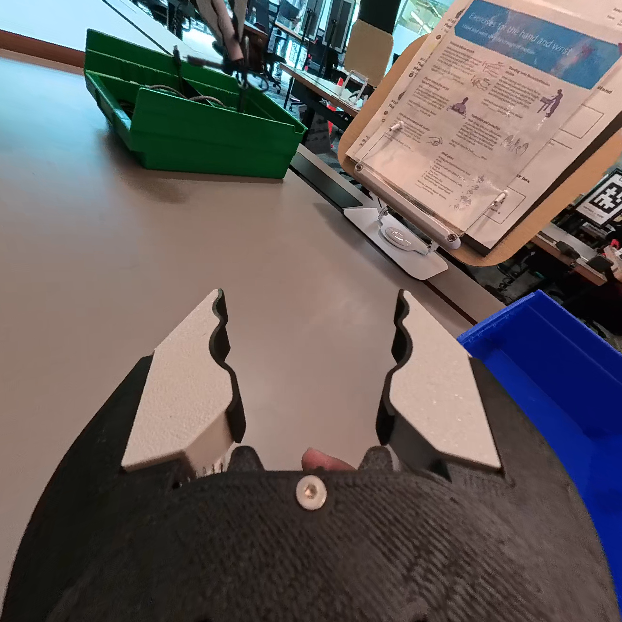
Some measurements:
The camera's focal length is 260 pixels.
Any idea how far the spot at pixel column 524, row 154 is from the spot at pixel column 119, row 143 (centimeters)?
59.6 cm

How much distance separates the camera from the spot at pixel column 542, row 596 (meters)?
0.039 m

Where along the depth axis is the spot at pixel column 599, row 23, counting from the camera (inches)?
13.2 in

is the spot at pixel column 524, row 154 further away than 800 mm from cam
nope

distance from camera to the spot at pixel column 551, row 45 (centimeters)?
34.9 cm

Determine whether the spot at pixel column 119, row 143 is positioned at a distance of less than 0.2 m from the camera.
nope

